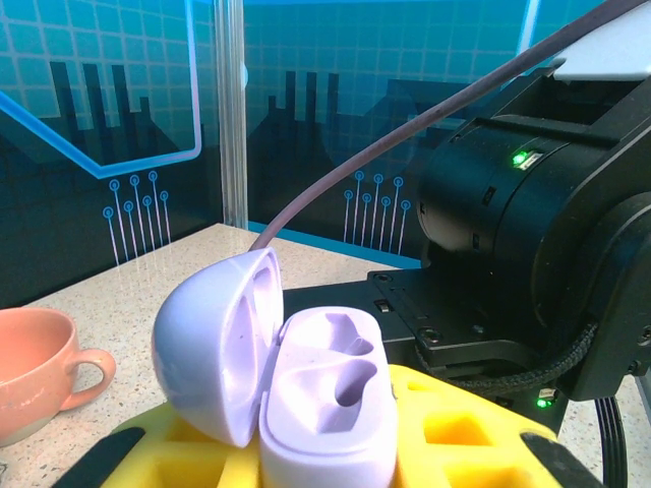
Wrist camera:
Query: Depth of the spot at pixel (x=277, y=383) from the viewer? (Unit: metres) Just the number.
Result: 0.064
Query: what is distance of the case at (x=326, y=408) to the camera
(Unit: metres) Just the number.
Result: 0.064
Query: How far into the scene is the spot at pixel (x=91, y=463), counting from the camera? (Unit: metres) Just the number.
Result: 0.057
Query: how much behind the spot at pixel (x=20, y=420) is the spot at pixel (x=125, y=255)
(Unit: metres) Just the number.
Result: 0.342
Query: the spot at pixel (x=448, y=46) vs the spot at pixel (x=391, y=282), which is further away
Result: spot at pixel (x=448, y=46)
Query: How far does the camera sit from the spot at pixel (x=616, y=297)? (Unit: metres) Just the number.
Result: 0.097
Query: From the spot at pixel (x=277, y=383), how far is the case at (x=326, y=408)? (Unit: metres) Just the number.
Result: 0.009
